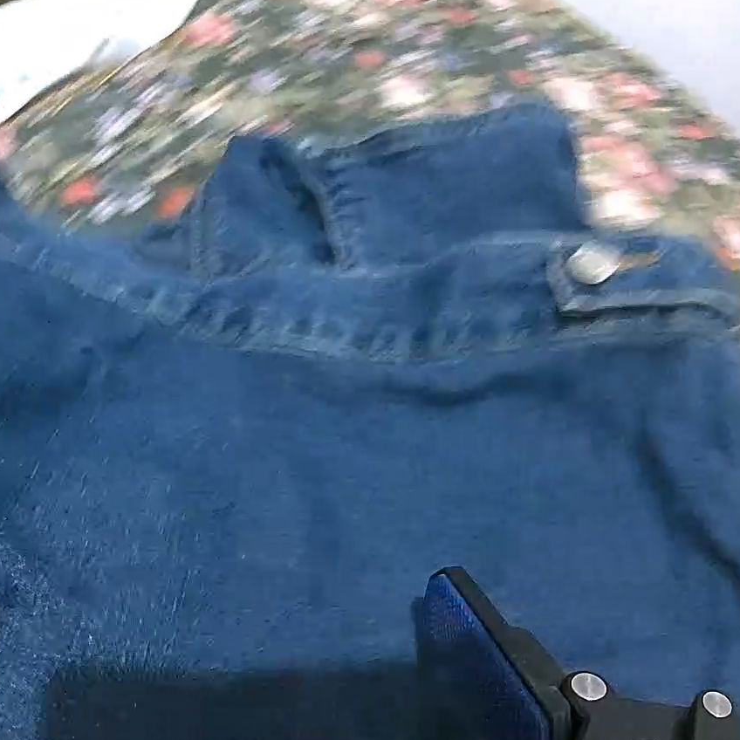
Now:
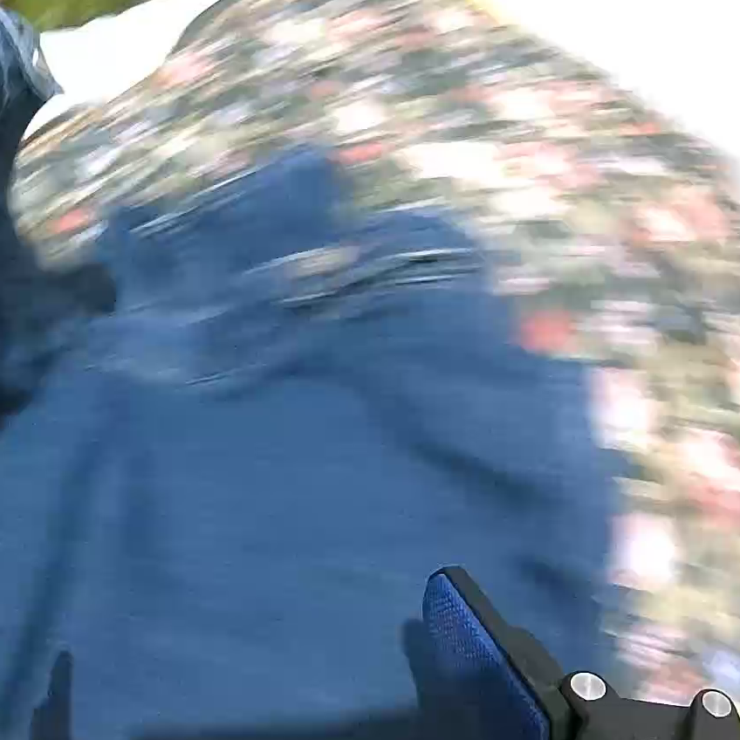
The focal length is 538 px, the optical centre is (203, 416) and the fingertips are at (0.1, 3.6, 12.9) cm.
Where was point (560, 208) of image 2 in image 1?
[651, 215]
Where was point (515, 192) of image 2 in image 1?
[614, 193]
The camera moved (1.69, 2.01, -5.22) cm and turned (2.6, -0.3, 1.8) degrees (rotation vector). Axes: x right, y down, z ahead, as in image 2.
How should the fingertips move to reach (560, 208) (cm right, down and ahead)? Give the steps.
Match in image 1: (651, 215)
Lens distortion: too large to triangulate
Estimated depth ~ 23.0 cm
Right of the camera ~ 19.5 cm
Down from the camera ~ -11.4 cm
Offset = (right, down, depth) - fingertips = (19.5, -11.4, 23.0) - (0.1, 3.6, 12.9) = (19.4, -15.0, 10.1) cm
If I closed now, would that point be between the fingertips? no
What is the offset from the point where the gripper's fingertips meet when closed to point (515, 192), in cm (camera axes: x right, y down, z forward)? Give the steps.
Match in image 1: (614, 193)
Lens distortion: too large to triangulate
Estimated depth ~ 24.2 cm
Right of the camera ~ 17.2 cm
Down from the camera ~ -12.4 cm
Offset = (right, down, depth) - fingertips = (17.2, -12.4, 24.2) - (0.1, 3.6, 12.9) = (17.1, -16.0, 11.3) cm
If I closed now, would that point be between the fingertips? no
